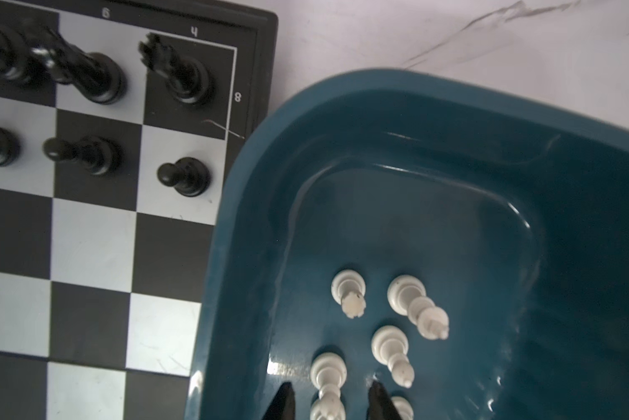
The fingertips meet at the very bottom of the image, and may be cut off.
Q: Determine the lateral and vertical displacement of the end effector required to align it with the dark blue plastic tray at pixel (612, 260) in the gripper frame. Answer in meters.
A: Go 0.120 m to the right and 0.027 m up.
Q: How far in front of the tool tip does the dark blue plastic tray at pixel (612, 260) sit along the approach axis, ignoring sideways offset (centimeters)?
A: 3.8 cm or so.
